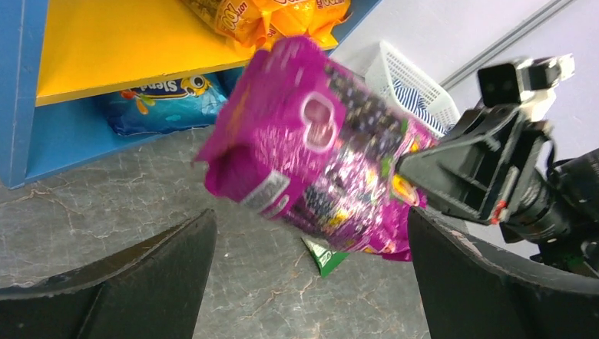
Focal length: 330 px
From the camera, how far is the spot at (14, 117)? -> Estimated at 25.2 centimetres.
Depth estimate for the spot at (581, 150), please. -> 75.0 centimetres, roughly.
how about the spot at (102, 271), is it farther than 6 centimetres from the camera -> Yep
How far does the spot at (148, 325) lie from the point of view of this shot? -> The camera is 8.9 centimetres from the spot at (148, 325).
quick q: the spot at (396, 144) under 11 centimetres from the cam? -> Nope
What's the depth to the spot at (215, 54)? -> Roughly 38.6 centimetres.
